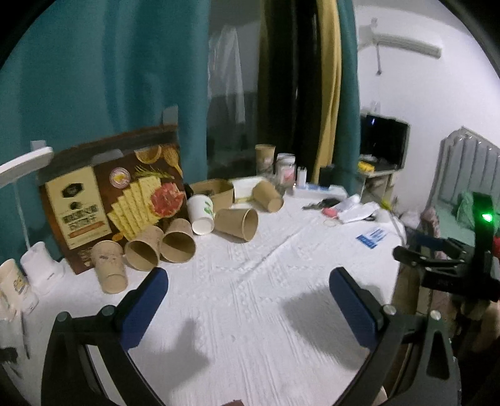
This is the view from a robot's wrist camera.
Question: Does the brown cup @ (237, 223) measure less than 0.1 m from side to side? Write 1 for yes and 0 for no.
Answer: 1

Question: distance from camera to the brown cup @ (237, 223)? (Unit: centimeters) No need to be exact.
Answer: Around 41 cm.

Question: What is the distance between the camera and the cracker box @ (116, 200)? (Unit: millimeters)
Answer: Roughly 324 mm.

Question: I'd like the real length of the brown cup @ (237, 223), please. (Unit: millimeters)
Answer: 102 mm or so.

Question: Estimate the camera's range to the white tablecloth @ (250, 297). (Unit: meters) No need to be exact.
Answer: Estimated at 0.30 m.

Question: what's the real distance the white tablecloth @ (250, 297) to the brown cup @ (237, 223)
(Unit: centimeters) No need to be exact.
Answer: 16 cm or so.

